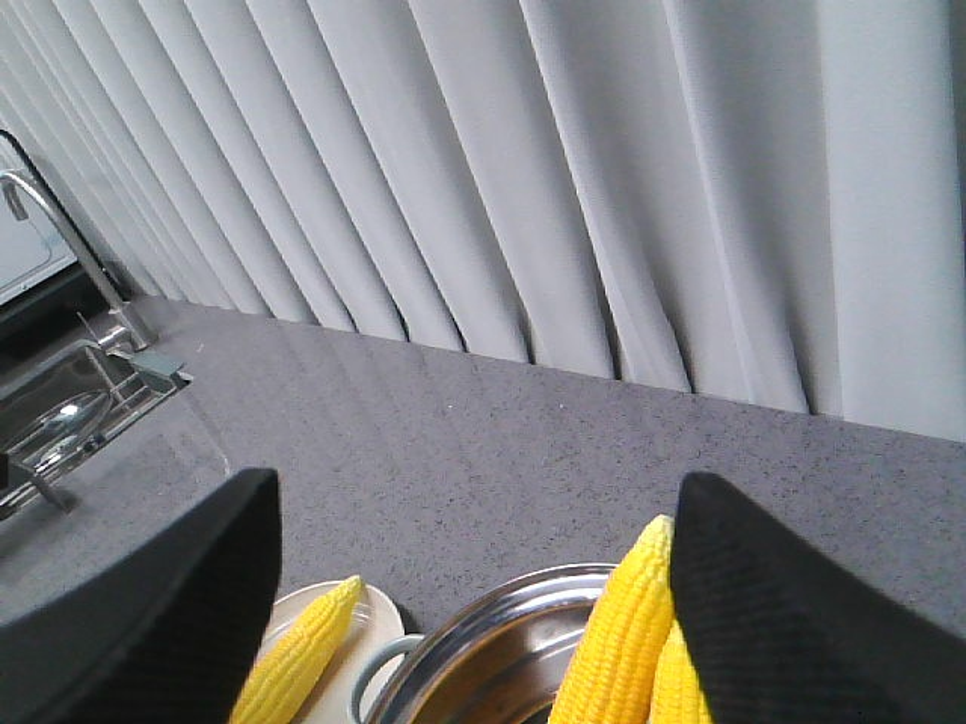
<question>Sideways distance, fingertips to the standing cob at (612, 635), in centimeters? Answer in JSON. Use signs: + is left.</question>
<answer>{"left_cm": -6.9}</answer>
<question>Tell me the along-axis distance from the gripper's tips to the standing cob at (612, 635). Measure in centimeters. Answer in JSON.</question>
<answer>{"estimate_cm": 20.4}</answer>
